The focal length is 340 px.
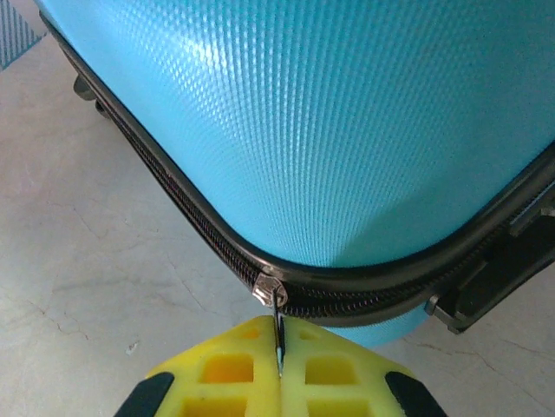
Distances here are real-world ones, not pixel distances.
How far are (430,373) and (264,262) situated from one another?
13.1 centimetres

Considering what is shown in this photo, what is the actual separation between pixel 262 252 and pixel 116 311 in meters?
0.187

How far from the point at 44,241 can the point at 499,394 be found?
347 mm

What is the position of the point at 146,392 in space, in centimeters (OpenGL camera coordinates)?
(-2.2, -3.2, -5.9)

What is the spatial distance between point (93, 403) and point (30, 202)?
221 millimetres

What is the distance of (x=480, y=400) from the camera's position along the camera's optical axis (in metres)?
0.163

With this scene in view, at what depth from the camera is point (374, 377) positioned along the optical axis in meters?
0.063

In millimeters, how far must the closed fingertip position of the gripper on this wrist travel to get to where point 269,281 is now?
16

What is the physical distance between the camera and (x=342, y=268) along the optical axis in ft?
0.330

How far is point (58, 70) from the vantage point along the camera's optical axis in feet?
1.623

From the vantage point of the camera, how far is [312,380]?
0.240 feet

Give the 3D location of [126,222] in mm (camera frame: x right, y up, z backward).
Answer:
(-125, -11, -288)

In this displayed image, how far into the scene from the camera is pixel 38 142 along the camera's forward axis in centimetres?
39.8

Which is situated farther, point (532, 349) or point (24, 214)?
point (24, 214)

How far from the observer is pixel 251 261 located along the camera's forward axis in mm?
104

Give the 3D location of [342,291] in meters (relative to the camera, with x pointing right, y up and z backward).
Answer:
(0.021, -0.024, -0.102)

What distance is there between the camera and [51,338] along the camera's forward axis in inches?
9.58

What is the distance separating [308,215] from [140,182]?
0.862ft

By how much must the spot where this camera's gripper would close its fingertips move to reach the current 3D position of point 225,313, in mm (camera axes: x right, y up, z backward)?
(-32, -32, -128)

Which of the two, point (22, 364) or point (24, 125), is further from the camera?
point (24, 125)

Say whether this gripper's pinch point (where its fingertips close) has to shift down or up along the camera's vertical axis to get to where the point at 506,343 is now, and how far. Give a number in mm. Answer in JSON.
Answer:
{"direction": "down", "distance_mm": 34}

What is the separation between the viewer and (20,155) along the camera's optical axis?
39.1 centimetres

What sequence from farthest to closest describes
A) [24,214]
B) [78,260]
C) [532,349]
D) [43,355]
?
[24,214]
[78,260]
[43,355]
[532,349]

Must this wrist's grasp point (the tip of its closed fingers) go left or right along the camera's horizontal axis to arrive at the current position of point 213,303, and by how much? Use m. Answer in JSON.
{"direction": "left", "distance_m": 0.041}

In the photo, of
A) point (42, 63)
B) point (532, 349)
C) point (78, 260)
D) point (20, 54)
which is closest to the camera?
point (532, 349)

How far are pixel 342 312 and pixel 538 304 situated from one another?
14.2 cm
